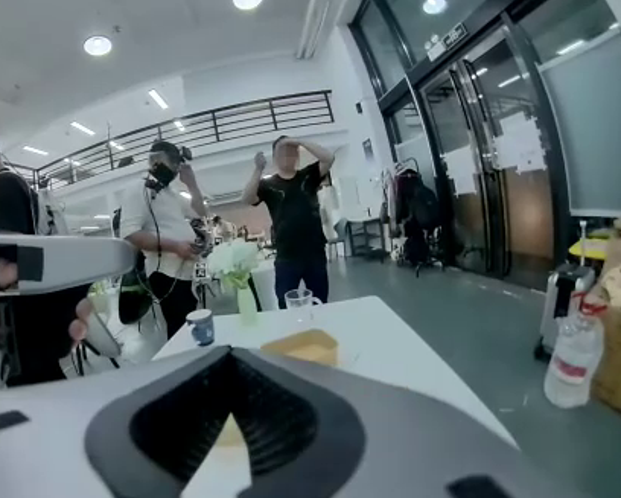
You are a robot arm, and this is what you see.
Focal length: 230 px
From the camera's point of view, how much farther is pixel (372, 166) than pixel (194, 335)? 3.44 metres farther.
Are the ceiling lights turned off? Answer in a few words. No, they're on.
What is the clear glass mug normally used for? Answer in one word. Drinking
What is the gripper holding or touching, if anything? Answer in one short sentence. The gripper doesn't appear to be holding anything.
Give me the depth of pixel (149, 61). Close to 2.96 metres.
